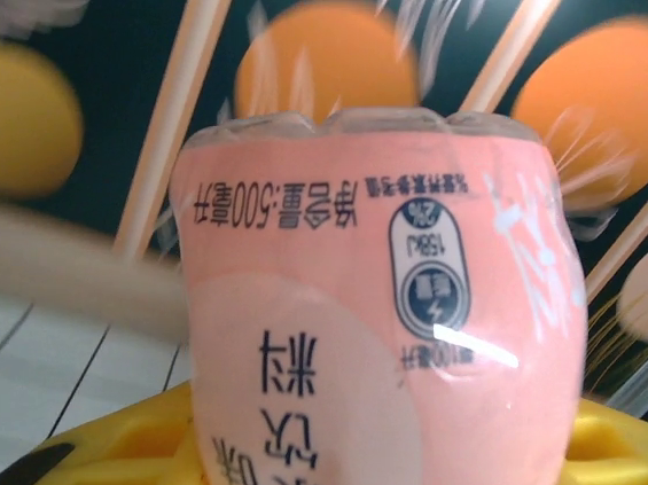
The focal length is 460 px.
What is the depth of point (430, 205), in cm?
6.1
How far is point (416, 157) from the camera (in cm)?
6.2
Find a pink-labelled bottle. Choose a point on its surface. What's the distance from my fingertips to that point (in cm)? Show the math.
Where the fingertips would meet: pixel (363, 397), depth ~ 9.4 cm
Pink-labelled bottle: pixel (383, 268), depth ~ 5.8 cm
Forward = object depth - fingertip depth = 5.8 - 9.4 = -3.6 cm
Right of the fingertips ~ 0.2 cm
Down from the fingertips ~ -2.9 cm
Total distance = sqrt(forward**2 + right**2 + down**2) = sqrt((-3.6)**2 + 0.2**2 + (-2.9)**2) = 4.6 cm
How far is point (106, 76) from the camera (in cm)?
52.6
